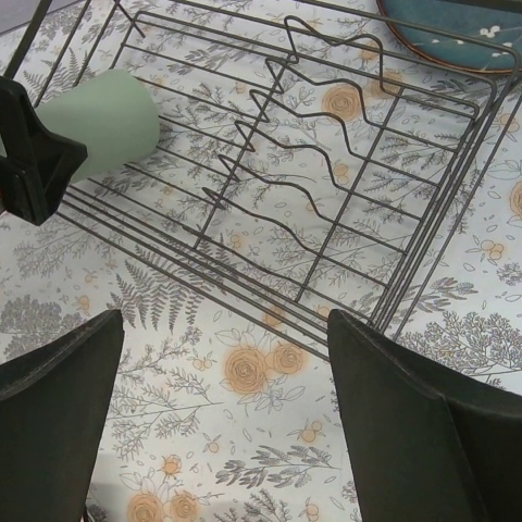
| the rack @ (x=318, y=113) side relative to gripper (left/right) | Right |
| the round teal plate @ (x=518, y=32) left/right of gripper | Right |
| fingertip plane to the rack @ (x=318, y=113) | 289 millimeters |
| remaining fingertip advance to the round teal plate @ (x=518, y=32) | 288 millimeters |
